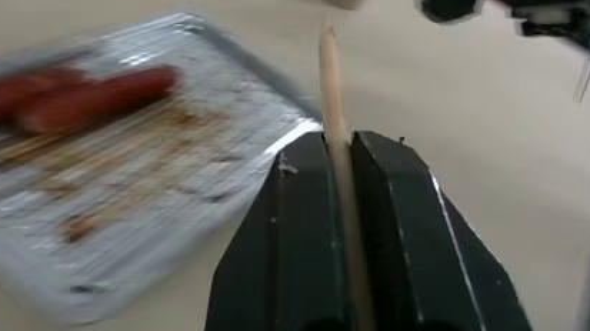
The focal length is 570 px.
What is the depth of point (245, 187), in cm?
28.2
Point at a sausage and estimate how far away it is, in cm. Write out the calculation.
Pixel: (72, 110)
Opposite edges: (93, 81), (104, 118)
Span in the image = √((104 - 93)² + (118 - 81)²) = 39 px
True span ≈ 1.9 cm
Depth = focal length × true span / span in the image = 570 × 1.9 / 39 = 27.8 cm
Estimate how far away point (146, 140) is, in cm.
28.4
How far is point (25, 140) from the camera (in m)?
0.25
